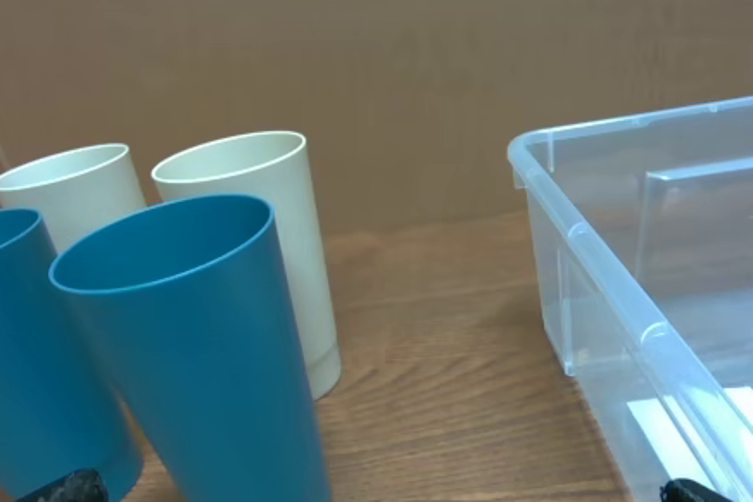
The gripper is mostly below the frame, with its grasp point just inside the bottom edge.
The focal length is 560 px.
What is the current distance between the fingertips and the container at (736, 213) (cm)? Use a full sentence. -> The container at (736, 213) lies roughly 36.9 centimetres from the fingertips.
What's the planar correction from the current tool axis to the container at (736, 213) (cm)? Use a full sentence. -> In gripper coordinates, pointing the fingers straight at the container at (736, 213) calls for a shift of 23.1 centimetres to the right and 3.7 centimetres down.
